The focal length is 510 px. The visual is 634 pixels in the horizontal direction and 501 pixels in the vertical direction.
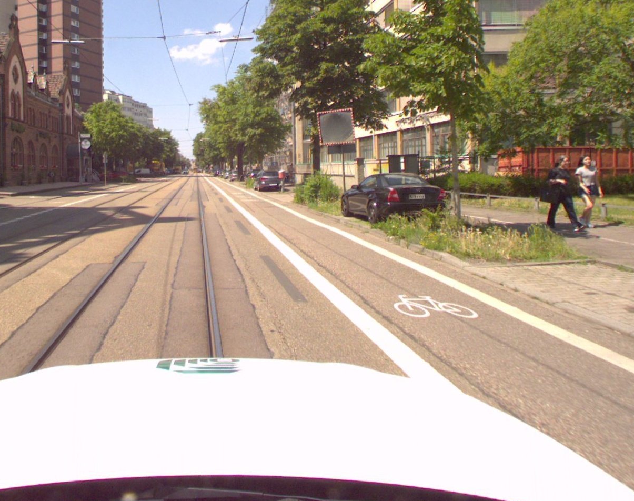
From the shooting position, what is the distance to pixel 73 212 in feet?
55.6

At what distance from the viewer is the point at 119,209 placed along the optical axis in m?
18.4

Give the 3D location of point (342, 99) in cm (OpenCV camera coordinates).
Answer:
(85, -570, 1976)

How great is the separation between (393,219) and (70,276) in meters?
7.27

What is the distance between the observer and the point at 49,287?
6179 mm

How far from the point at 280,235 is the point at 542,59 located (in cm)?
1159

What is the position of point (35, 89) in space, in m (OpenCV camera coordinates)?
(-25.62, -14.16, 40.83)

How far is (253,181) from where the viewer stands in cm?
3961

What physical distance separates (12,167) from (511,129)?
33.6 m

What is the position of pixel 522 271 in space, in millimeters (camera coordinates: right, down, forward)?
(2867, 223, 8679)

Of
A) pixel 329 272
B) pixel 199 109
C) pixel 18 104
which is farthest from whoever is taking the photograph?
pixel 199 109

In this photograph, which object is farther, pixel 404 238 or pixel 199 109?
pixel 199 109

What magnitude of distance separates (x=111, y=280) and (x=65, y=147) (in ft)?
168

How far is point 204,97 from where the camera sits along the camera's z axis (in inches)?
2250

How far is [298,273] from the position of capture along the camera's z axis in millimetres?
7599

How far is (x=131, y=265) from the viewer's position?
25.0 ft

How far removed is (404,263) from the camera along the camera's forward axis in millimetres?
8935

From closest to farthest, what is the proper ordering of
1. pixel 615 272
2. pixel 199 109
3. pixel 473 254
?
1. pixel 615 272
2. pixel 473 254
3. pixel 199 109

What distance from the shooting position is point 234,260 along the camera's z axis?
8498mm

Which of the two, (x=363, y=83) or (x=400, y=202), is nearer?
(x=400, y=202)

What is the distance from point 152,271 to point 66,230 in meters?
5.75

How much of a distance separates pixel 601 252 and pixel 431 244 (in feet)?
8.41
